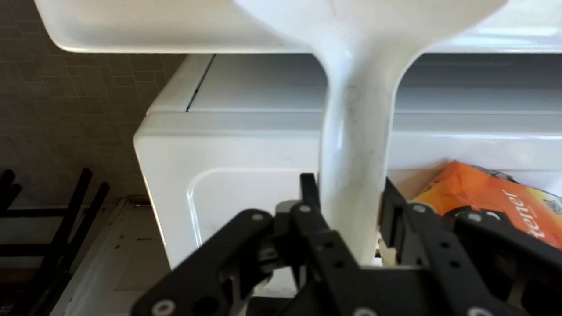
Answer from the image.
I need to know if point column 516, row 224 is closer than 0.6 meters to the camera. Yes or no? Yes
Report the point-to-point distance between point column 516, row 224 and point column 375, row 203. Roughly 0.154 meters
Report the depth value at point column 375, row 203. Roughly 0.155 meters
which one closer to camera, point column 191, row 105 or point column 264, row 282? Point column 264, row 282
